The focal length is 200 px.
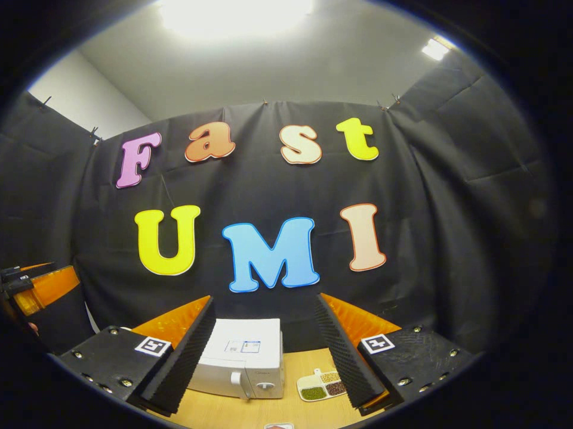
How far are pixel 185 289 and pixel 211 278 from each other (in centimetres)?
12.1

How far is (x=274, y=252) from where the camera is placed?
656 mm

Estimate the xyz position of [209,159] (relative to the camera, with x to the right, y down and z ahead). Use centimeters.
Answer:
(-31.1, -25.8, 70.6)

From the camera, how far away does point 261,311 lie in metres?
0.602

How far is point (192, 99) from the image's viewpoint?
154.1 centimetres

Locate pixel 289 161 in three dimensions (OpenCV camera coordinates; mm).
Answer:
(15, -241, 743)

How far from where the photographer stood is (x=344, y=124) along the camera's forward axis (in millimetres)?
821

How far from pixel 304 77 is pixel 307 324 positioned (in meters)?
2.243

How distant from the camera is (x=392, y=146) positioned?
79.6 cm

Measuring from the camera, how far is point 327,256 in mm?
672

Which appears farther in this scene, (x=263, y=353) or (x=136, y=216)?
(x=136, y=216)

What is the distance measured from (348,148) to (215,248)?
738mm

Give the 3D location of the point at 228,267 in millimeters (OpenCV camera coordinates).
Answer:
(-202, 215, 626)

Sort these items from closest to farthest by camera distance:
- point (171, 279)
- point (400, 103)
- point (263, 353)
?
point (263, 353) < point (171, 279) < point (400, 103)

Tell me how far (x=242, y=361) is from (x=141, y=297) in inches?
21.60

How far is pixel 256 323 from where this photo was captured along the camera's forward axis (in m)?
0.526

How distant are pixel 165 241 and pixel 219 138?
540 mm

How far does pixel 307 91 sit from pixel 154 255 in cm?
217.3

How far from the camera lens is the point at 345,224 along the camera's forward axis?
0.708 meters

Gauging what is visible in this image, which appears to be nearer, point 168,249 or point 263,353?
point 263,353

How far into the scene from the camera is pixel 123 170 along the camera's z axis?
0.643 meters

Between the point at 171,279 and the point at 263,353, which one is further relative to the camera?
the point at 171,279

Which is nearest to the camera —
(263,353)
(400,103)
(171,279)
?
(263,353)
